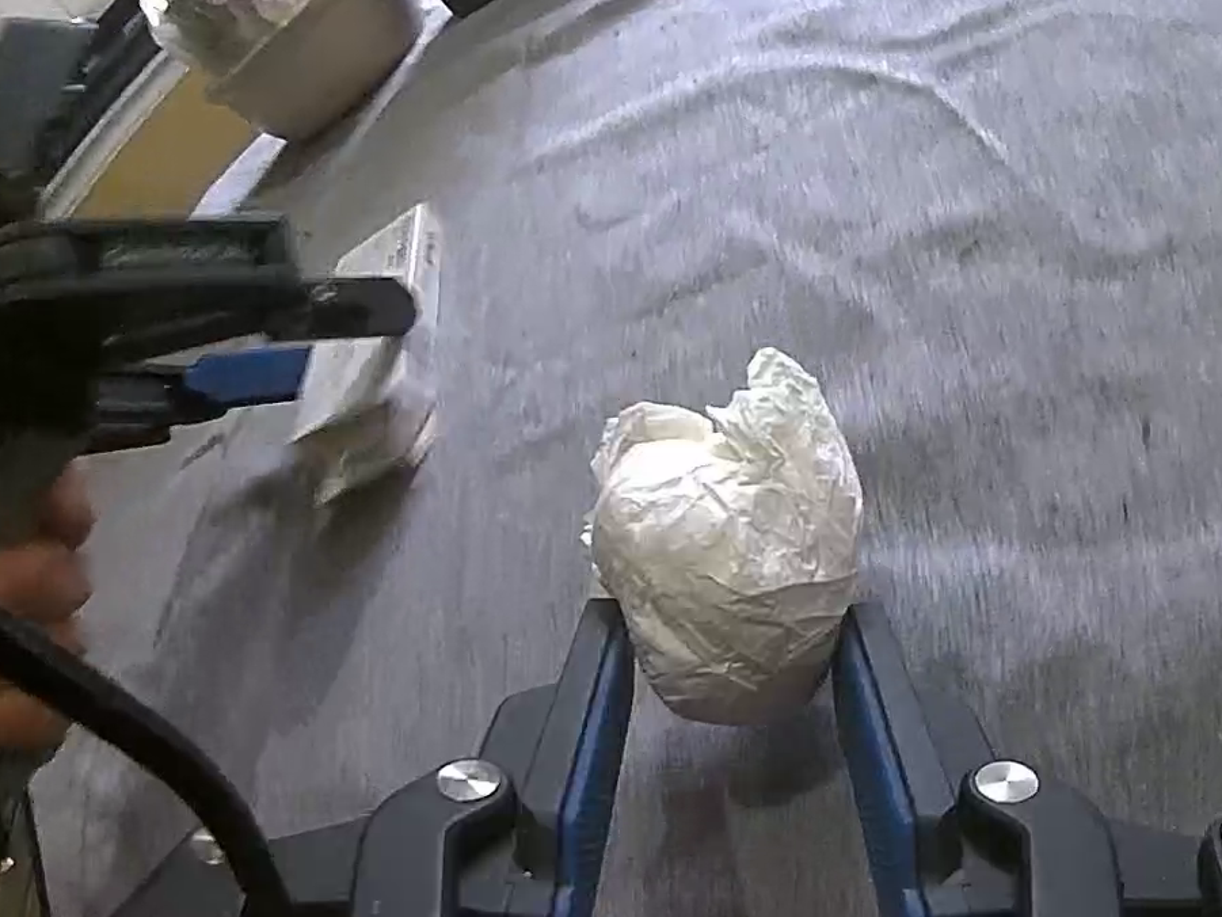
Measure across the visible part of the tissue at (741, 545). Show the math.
Physical span: about 3.8 cm
Opposite edges: (618, 599), (860, 494)
Span in pixels = sqrt((860 - 618)^2 + (599 - 494)^2) = 264 px
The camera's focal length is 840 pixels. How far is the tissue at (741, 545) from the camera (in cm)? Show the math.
Depth = focal length * physical span / span in pixels = 840 * 3.8 / 264 = 12.1 cm
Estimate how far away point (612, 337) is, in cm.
21.5
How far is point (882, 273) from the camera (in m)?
0.18
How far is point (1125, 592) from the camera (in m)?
0.12
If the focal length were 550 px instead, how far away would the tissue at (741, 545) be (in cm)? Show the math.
Depth = focal length * physical span / span in pixels = 550 * 3.8 / 264 = 7.9 cm
